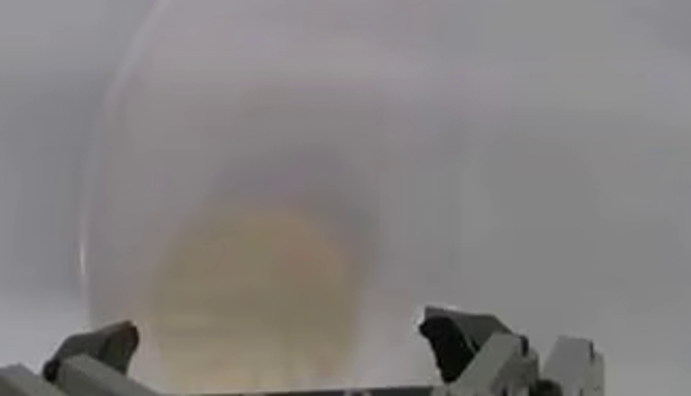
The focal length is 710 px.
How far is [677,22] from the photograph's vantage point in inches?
11.96

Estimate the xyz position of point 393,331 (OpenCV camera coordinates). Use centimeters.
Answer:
(1.9, 5.5, 29.9)

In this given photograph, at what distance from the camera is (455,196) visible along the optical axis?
302mm

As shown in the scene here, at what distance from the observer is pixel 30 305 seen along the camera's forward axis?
0.28 meters

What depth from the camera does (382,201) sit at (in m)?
0.30

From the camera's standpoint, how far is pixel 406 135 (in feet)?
0.98

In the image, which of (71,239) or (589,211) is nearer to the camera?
(71,239)

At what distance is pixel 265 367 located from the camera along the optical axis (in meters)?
0.29

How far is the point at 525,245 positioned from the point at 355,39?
0.365 feet

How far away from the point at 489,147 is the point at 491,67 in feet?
0.11

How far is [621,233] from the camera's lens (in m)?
0.31

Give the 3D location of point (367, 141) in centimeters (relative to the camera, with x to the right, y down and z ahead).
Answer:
(0.8, -2.4, 29.6)

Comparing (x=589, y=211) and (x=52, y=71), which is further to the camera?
(x=589, y=211)

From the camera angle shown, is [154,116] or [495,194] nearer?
[154,116]

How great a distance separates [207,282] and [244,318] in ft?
0.07

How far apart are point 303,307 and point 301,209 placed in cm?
4.0

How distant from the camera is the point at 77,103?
0.929 feet

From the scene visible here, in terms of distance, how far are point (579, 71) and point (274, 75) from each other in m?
0.13

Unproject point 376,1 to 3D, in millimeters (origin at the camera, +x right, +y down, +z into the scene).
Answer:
(12, -81, 289)

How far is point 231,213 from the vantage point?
0.29 m

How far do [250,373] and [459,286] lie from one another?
3.69 inches
